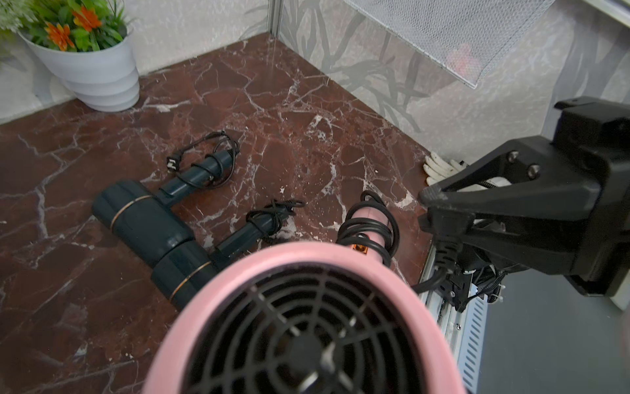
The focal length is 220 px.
> Pick the nearer of the dark hair dryer at <143, 218> and the spot at <262, 103>. Answer in a sentence.
From the camera's viewpoint, the closer of the dark hair dryer at <143, 218> and the spot at <262, 103> is the dark hair dryer at <143, 218>.
> Which is closest to the camera between the spot at <527, 221> and the spot at <67, 241>? Answer in a sentence.
Weighing the spot at <527, 221> against the spot at <67, 241> for camera distance, the nearer is the spot at <527, 221>.
> Let me know how far beyond the spot at <488, 225> the spot at <544, 63> sits along the viewing direction. Answer in a sentence.
Relative to the spot at <488, 225>, the spot at <544, 63> is further back by 30.5 cm.
